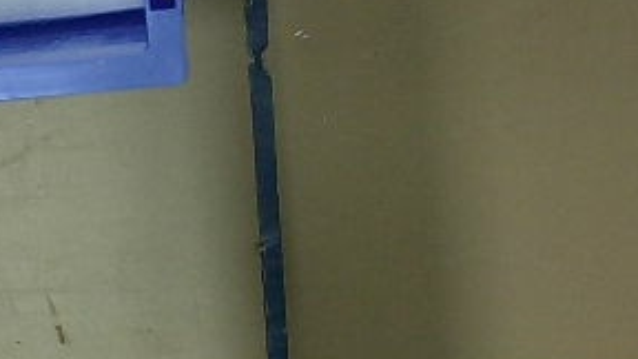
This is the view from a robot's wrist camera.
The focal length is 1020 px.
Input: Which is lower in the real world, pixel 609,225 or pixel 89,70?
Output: pixel 609,225
